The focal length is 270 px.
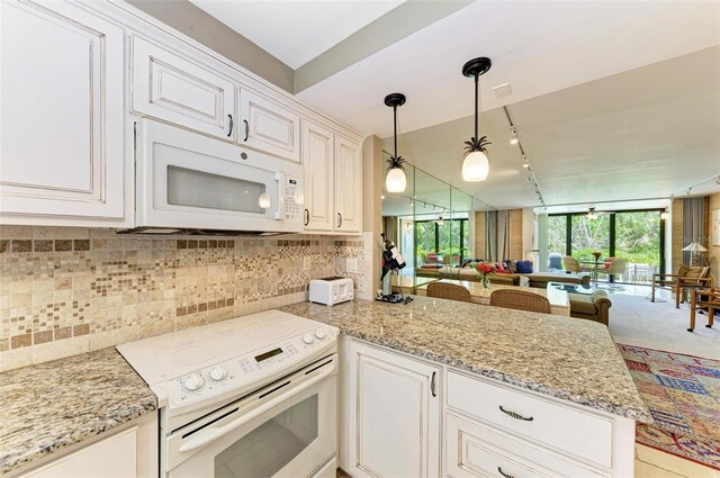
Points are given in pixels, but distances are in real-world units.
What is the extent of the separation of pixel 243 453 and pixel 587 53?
2.27 m

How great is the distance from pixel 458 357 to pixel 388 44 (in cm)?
140

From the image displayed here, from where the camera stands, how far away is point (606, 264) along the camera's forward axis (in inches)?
314

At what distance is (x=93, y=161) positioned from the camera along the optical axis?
3.17ft

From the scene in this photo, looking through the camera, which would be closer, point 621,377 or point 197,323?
point 621,377

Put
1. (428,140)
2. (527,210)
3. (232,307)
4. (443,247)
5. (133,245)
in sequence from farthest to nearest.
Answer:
(527,210) > (443,247) > (428,140) > (232,307) > (133,245)

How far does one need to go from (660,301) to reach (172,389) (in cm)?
906

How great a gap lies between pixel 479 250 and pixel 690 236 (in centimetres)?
491

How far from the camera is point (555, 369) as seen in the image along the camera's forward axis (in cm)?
103

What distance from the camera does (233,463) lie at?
3.47ft

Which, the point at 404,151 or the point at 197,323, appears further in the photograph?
the point at 404,151

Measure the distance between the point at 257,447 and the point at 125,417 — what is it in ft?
1.81

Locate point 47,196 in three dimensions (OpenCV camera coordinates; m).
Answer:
(-1.00, -0.14, 0.88)

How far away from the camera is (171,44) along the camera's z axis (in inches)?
45.8

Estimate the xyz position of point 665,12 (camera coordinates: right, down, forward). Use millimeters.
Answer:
(1133, -839, 1009)

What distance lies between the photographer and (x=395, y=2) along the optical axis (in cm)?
120

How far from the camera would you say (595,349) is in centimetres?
121

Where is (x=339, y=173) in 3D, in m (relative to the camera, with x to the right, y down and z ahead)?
(-0.15, -0.48, 2.00)

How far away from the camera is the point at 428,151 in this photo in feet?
10.5

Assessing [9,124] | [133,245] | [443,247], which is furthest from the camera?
[443,247]

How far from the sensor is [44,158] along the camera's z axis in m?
0.87

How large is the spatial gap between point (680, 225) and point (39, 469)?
11204 mm

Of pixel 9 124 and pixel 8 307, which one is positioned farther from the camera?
pixel 8 307
